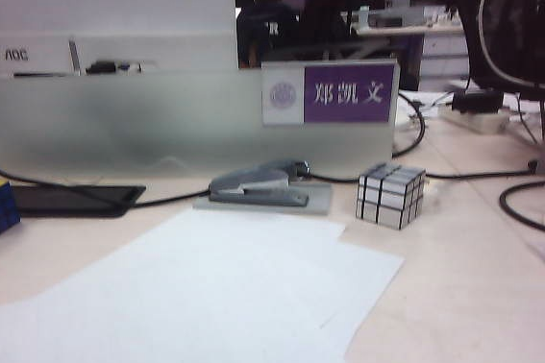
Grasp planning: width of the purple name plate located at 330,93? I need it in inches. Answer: approximately 3.2 inches
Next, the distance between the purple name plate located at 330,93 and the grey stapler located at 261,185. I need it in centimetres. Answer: approximately 16.4 centimetres
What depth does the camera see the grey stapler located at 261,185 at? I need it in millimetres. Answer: approximately 573 millimetres
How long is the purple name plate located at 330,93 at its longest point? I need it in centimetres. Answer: approximately 18.3 centimetres
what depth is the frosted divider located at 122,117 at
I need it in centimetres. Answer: approximately 67.4 centimetres
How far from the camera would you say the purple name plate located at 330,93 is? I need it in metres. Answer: approximately 0.605 metres
